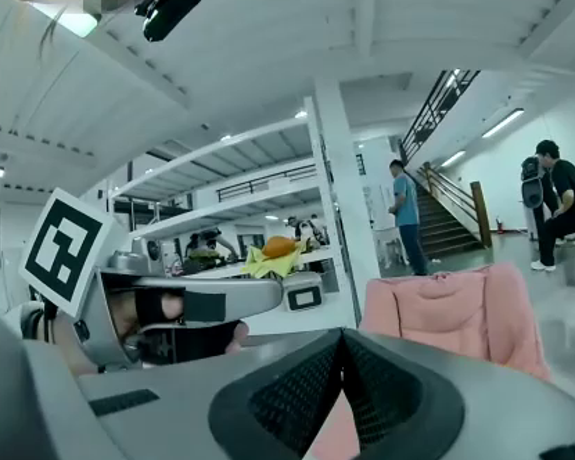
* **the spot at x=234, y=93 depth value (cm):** 208
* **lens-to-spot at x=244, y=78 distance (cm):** 199
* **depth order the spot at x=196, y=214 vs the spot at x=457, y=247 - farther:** spot at x=457, y=247
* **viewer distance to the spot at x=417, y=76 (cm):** 320
